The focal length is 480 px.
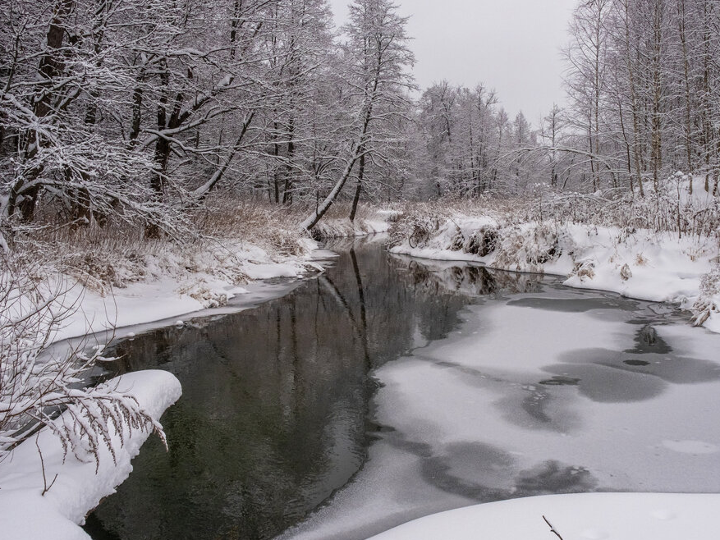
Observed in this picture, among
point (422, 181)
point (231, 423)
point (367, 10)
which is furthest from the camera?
point (422, 181)

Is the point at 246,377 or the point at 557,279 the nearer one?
the point at 246,377

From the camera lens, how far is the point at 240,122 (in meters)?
18.4

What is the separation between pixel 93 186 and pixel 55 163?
2.49 feet

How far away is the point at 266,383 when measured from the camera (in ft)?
18.9

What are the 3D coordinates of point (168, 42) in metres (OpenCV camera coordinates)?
(-4.09, -4.92, 10.75)

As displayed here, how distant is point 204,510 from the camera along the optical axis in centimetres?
337

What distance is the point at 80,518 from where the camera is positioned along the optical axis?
320 centimetres

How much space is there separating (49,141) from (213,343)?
417 cm

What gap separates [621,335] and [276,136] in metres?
15.6

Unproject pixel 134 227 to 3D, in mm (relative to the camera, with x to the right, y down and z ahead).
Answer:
(-4819, -910, 10796)

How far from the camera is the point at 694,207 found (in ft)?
40.8

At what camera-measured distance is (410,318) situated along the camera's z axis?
29.1 ft

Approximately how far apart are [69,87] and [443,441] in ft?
29.6

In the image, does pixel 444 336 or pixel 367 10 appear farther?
pixel 367 10

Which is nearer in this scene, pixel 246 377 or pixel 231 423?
pixel 231 423

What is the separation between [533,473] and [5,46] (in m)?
10.9

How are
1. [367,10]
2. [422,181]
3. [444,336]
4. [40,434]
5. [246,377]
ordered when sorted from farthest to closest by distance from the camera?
1. [422,181]
2. [367,10]
3. [444,336]
4. [246,377]
5. [40,434]

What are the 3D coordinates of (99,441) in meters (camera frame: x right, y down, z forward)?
(-1.99, 1.32, 3.89)

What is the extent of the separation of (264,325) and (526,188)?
4063 centimetres

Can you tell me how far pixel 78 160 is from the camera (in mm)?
7273

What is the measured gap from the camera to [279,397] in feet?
17.4

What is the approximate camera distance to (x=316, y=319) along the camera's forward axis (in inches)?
357
